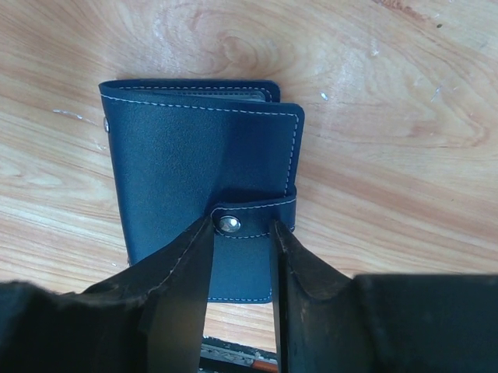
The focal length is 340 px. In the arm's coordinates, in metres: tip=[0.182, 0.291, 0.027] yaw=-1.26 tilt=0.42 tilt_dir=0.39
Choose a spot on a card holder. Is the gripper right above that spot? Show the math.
Card holder: at (205, 135)
Going straight down, the gripper lands at: (240, 225)
Error right in the picture ≈ -0.013 m
Error up in the picture ≈ 0.041 m
Picture right, in the arm's axes = (cos(yaw), sin(yaw)) = (cos(-1.26), sin(-1.26)) = (0.306, -0.952)
Picture up, in the arm's axes = (-sin(yaw), cos(yaw)) = (0.952, 0.306)
Move = error right × picture right + error up × picture up = -0.013 × (0.306, -0.952) + 0.041 × (0.952, 0.306) = (0.035, 0.025) m
Target = tip + move = (0.182, 0.291) + (0.035, 0.025) = (0.217, 0.316) m
Length of the move = √(0.035² + 0.025²) = 0.043 m
Lined up (within 0.02 m)? 0.043 ≥ 0.02, so no
